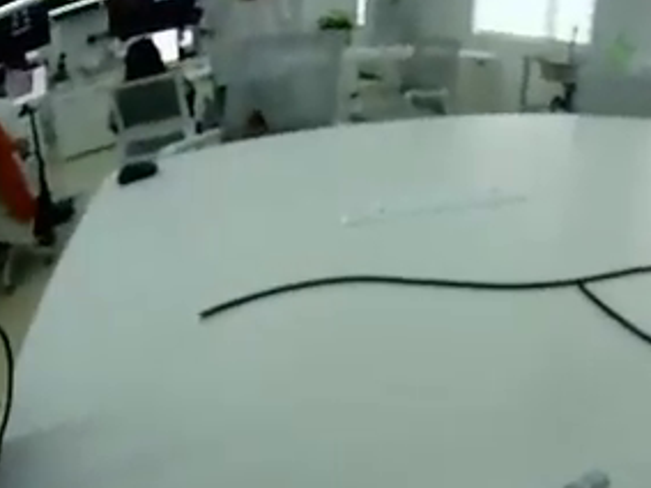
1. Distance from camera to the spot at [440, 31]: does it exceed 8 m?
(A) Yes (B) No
(B) No
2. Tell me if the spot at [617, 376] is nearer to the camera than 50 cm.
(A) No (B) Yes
(B) Yes
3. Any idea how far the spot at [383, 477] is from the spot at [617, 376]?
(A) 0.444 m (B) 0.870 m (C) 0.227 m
(C) 0.227 m
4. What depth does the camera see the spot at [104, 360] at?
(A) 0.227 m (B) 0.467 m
(B) 0.467 m
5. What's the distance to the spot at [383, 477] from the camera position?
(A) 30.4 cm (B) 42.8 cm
(A) 30.4 cm
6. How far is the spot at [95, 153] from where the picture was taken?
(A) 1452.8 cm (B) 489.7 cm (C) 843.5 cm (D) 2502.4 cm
(B) 489.7 cm
